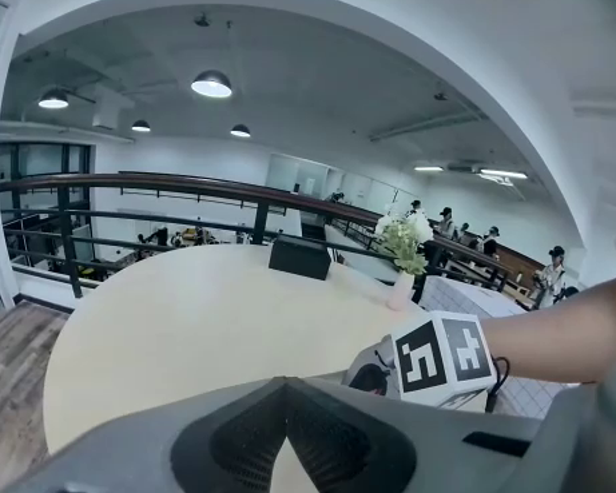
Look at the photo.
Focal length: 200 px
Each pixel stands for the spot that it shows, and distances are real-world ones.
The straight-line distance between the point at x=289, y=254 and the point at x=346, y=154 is 16.6 feet.
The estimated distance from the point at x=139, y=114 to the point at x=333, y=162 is 15.5 feet.
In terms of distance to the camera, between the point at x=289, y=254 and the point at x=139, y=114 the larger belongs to the point at x=139, y=114.
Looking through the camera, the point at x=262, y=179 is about 16.5 feet away.
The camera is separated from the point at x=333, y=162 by 16.7 feet.
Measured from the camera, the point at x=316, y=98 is 12.0 feet away.
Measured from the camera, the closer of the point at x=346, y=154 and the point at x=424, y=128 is the point at x=424, y=128.
